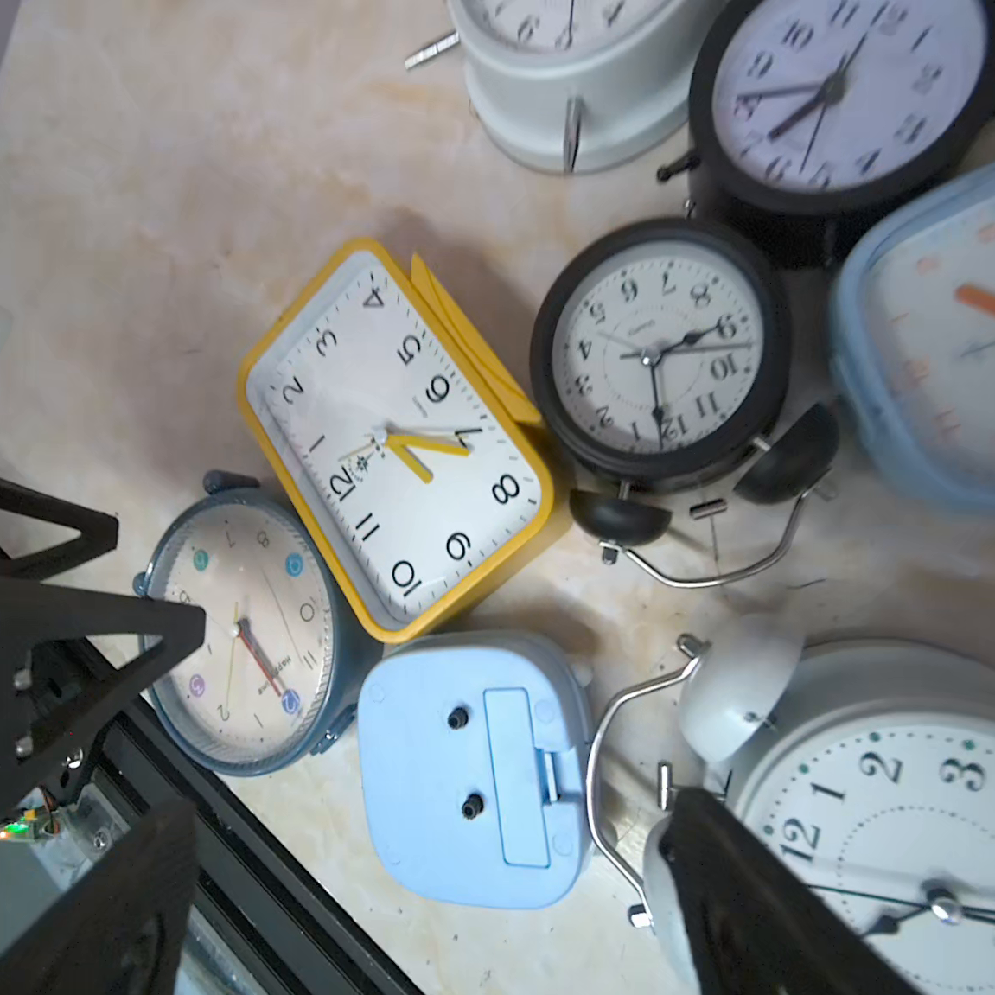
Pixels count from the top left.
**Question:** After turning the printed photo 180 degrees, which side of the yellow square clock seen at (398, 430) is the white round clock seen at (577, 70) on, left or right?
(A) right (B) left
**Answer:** (B)

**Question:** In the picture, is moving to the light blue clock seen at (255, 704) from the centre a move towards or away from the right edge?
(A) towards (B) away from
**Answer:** (B)

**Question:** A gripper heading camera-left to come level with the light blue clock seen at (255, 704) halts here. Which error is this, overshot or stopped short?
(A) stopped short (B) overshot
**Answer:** (A)

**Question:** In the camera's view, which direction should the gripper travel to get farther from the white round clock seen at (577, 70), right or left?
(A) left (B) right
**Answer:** (A)

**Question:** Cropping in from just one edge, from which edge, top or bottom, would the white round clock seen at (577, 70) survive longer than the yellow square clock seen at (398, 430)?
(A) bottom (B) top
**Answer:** (A)

